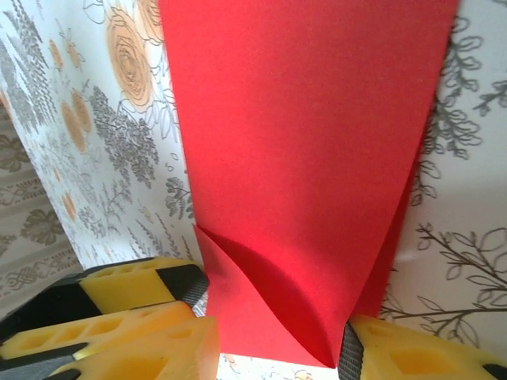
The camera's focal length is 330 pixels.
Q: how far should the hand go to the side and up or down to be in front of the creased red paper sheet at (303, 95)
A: right by 0.6 centimetres and up by 6.1 centimetres
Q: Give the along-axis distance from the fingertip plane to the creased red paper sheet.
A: 1.6 centimetres
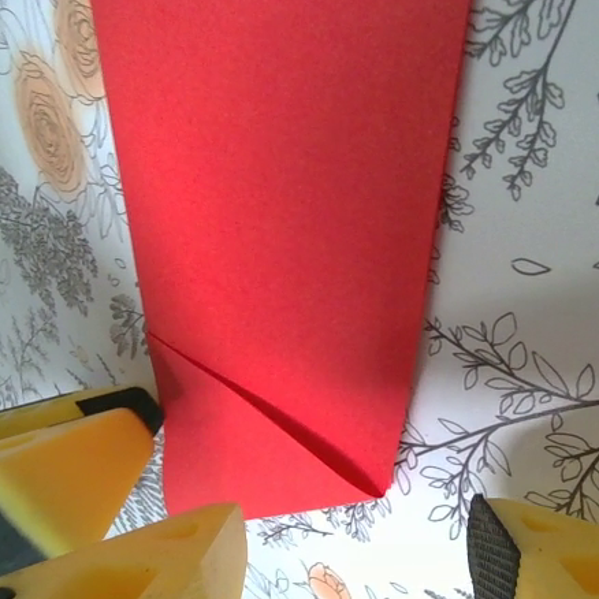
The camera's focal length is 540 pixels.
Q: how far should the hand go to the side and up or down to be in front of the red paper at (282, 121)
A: left by 1.4 centimetres and up by 6.3 centimetres
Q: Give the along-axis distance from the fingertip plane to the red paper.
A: 3.4 centimetres
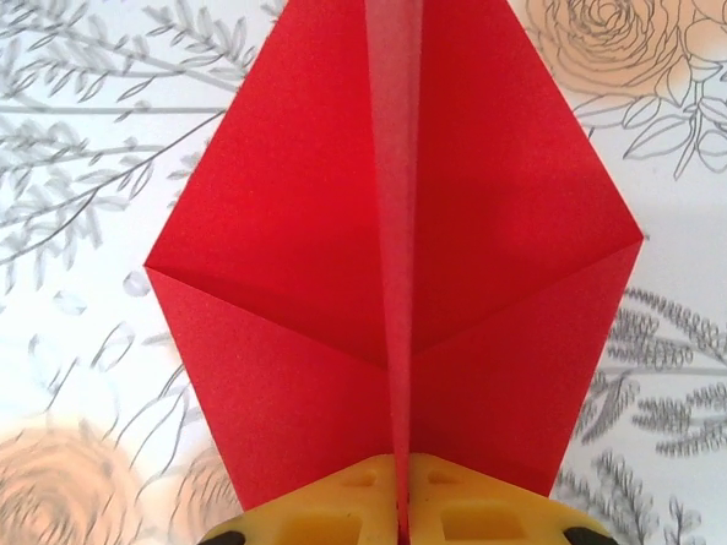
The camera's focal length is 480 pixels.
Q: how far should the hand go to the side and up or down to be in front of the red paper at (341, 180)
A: left by 1.2 centimetres and up by 5.2 centimetres
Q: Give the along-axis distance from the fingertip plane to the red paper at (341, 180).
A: 2.6 centimetres
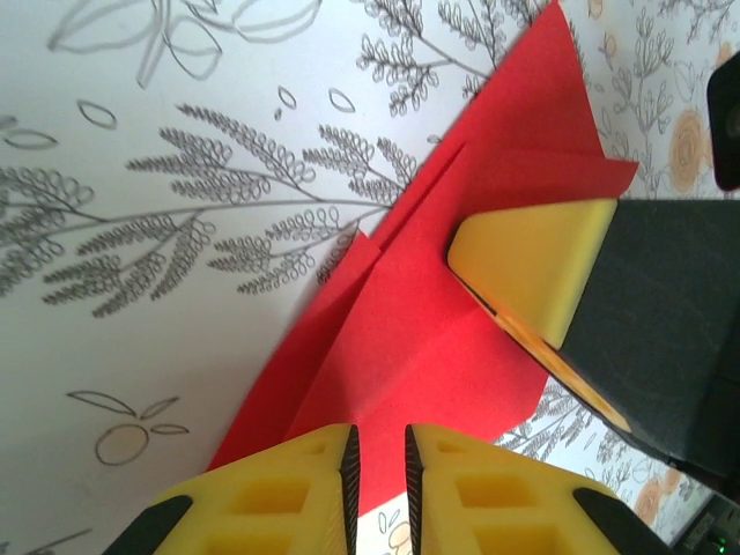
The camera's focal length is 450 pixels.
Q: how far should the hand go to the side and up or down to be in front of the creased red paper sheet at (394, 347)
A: right by 0.3 centimetres and up by 0.5 centimetres
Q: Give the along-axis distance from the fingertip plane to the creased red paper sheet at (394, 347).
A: 2.8 centimetres
